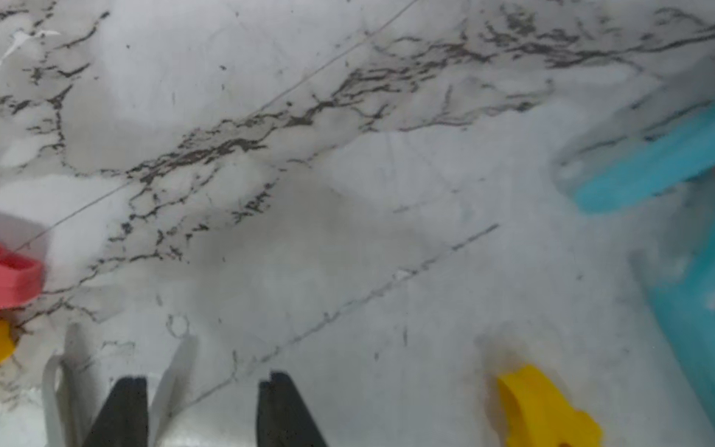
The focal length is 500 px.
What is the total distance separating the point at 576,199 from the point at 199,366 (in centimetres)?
9.0

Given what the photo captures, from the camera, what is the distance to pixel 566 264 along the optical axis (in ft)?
0.418

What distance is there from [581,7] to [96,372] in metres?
0.136

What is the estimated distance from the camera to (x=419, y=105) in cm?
11.9

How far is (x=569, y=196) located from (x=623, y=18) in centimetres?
3.7

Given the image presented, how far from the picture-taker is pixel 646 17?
0.406 ft

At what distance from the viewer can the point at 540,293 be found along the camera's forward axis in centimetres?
12.7

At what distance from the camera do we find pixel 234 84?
113 millimetres

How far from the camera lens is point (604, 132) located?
0.125 meters

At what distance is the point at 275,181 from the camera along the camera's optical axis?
11.7 cm

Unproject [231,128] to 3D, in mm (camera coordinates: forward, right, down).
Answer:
(114, -29, -21)

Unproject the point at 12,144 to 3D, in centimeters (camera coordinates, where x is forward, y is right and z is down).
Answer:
(10.7, -8.6, -1.7)

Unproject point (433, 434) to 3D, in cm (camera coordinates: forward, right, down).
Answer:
(12.8, 1.4, 4.2)

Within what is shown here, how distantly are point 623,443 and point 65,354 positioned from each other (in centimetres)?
12.4

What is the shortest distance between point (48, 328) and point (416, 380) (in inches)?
3.46

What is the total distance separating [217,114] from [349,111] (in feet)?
0.101

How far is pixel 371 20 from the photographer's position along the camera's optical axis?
116 mm

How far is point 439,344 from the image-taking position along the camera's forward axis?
12.6cm
